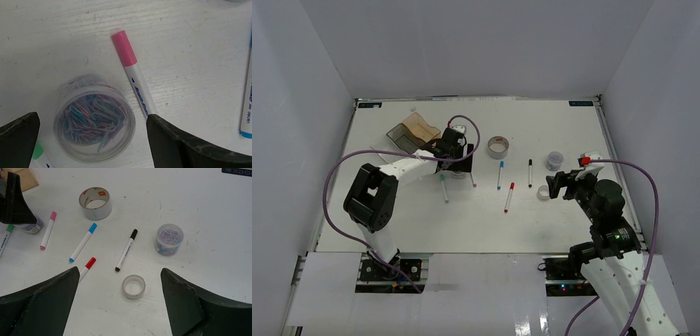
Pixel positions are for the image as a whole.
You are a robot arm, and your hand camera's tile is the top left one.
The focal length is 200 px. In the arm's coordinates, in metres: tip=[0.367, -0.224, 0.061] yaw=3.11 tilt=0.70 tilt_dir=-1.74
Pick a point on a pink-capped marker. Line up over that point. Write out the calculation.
Pink-capped marker: pixel (133, 70)
Spot straight below the gripper: (92, 118)
Error right in the image ≈ 0.040 m
Error up in the image ≈ 0.032 m
Image right, in the arm's axes = (cos(yaw), sin(yaw)) = (cos(3.11), sin(3.11)) = (-1.000, 0.032)
Image up, in the arm's axes = (-sin(yaw), cos(yaw)) = (-0.032, -1.000)
Move = error right * image right + error up * image up = 0.040 * (-1.000, 0.032) + 0.032 * (-0.032, -1.000) = (-0.041, -0.031) m
Target = tip + move = (0.367, -0.224) + (-0.041, -0.031) = (0.326, -0.255) m
Length of the move = sqrt((-0.041)^2 + (-0.031)^2) = 0.051 m
Lined up already (within 0.02 m)? 0.051 >= 0.02, so no
